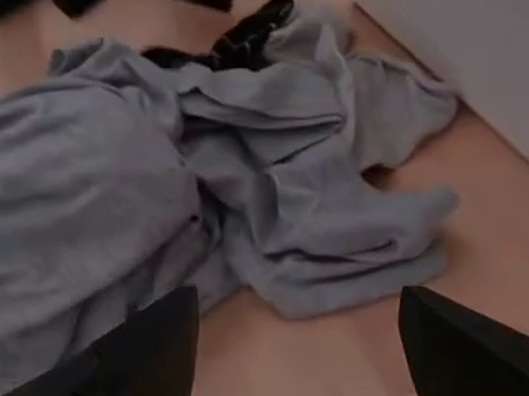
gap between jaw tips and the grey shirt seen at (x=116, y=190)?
Approx. 4.8 inches

